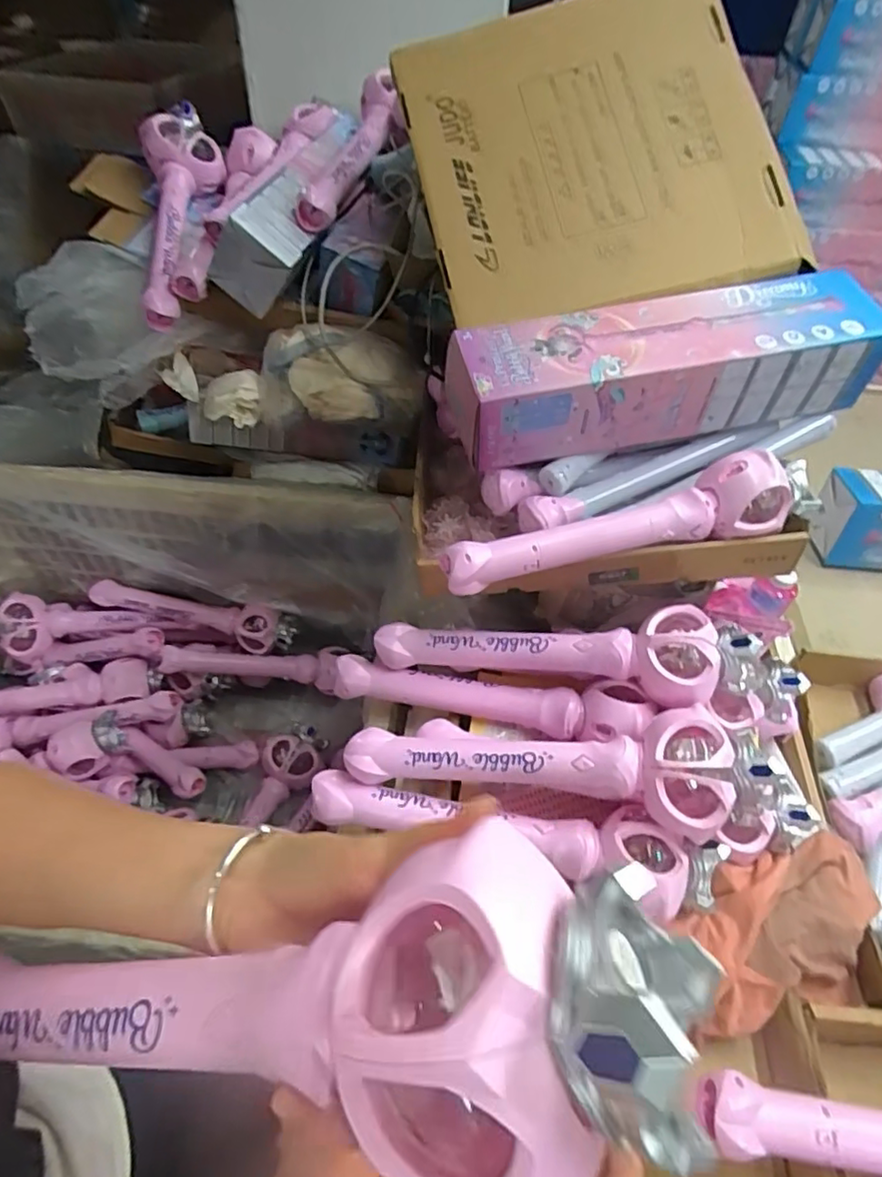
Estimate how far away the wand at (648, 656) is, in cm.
61.6
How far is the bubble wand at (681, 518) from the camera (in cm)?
57.5
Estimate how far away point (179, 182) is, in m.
0.817
